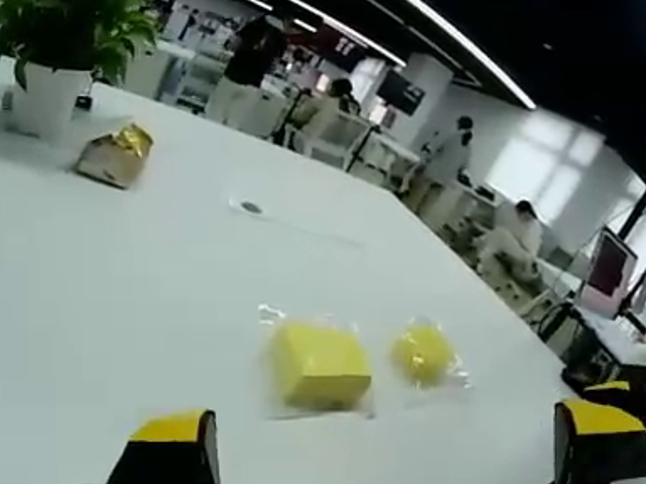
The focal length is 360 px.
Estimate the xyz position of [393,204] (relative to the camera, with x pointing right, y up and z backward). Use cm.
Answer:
(25.6, 13.6, -128.2)

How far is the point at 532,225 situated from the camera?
3676mm

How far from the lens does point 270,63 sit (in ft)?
8.908

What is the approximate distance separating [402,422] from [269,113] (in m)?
3.223

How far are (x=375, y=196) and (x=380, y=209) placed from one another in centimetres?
15.4

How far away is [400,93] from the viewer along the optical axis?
12.339 ft

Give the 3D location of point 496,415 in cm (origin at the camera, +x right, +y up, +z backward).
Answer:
(23.7, -25.0, -42.0)

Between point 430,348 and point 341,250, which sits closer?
point 430,348

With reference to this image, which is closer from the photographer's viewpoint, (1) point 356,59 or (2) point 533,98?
(1) point 356,59

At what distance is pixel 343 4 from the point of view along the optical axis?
207.07 inches

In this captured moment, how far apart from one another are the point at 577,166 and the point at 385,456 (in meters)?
5.498

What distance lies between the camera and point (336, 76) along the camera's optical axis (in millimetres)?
3640

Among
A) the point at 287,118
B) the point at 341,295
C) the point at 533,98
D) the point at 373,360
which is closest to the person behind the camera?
the point at 373,360

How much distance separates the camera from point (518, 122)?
514.1cm

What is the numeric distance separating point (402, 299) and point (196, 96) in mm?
2911

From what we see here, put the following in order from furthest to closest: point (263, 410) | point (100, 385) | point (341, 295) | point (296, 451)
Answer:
point (341, 295), point (263, 410), point (296, 451), point (100, 385)

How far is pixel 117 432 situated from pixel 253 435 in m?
0.116

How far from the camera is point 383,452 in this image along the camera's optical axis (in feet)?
0.992

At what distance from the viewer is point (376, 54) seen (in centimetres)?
591.1

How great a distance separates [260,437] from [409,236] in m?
0.819

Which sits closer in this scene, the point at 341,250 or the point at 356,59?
the point at 341,250

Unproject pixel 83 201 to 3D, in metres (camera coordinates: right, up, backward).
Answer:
(-0.339, 0.056, -0.416)

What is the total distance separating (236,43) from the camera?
254.7 cm
